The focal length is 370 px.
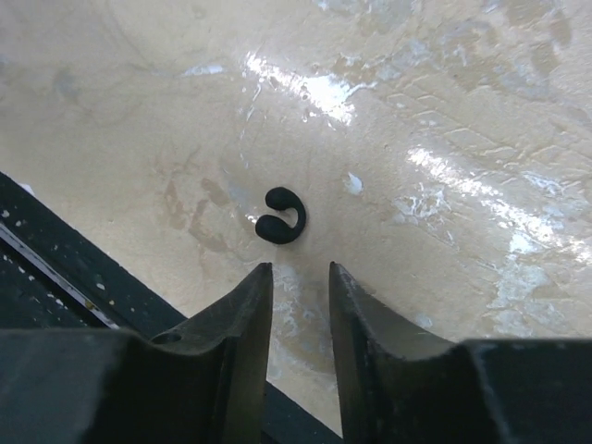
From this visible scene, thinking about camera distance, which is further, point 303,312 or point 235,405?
point 303,312

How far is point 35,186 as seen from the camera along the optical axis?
0.728 feet

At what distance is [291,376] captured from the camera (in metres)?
0.183

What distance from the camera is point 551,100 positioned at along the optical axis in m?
0.151

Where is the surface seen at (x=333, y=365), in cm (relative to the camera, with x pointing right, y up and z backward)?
(1.5, -6.7, -17.7)

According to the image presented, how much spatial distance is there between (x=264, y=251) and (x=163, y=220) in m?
0.061

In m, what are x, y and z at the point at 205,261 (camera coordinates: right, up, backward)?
(-0.052, -0.018, -0.193)

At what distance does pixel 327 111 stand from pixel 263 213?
0.059 m

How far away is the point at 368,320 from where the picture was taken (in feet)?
0.283

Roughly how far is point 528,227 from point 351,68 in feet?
0.349

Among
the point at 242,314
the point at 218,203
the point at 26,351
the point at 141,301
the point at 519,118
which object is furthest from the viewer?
the point at 141,301

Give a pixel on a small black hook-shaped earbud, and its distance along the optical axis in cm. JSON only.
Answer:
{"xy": [281, 215], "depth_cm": 18.2}

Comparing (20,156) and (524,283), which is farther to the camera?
(20,156)

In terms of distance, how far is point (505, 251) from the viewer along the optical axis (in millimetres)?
157

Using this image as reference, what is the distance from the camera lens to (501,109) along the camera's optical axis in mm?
156

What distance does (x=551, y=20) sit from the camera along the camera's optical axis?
0.494ft

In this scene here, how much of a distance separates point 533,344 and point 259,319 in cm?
7.4

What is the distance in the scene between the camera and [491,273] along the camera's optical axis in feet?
0.519
